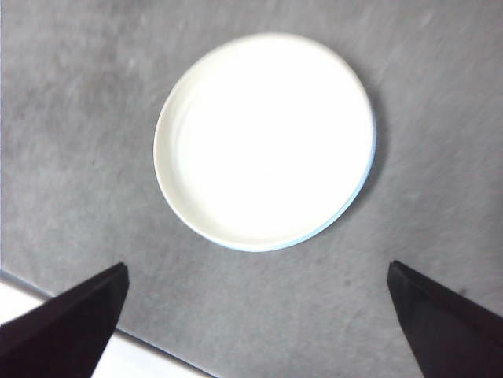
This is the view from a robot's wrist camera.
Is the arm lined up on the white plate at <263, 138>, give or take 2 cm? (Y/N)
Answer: Y
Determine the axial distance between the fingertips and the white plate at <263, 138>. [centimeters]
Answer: about 23.8 cm
